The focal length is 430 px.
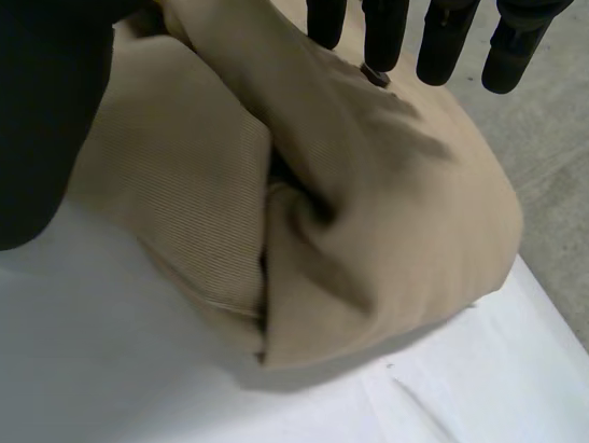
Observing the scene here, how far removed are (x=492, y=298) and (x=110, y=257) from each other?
315mm

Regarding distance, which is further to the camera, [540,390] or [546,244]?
[546,244]

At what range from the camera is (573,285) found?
1.865 ft

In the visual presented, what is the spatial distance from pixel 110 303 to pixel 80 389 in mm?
22

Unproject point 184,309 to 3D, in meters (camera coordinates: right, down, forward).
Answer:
(-0.030, 0.025, 0.118)

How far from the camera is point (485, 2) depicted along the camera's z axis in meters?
0.72

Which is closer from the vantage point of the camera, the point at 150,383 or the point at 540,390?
the point at 150,383

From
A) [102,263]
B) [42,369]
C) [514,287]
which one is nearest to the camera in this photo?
[42,369]

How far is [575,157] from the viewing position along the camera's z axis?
0.59 metres

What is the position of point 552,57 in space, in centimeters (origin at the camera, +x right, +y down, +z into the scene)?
(39.5, -25.1, 63.4)

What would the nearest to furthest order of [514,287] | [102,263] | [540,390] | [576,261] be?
[102,263]
[540,390]
[514,287]
[576,261]

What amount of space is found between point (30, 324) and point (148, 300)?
29 millimetres

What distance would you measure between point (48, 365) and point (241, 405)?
4.8cm

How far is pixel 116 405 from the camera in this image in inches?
3.57

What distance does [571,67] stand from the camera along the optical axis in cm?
61.6

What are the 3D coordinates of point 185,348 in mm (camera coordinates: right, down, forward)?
(-28, 33, 111)

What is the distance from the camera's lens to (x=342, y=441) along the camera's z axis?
12.9cm

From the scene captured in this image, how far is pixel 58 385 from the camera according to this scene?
0.09m

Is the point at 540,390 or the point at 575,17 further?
the point at 575,17

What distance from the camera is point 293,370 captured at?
134mm

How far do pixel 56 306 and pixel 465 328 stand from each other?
0.761 feet

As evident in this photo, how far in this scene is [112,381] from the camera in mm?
93

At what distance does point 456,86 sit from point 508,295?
46.6 centimetres
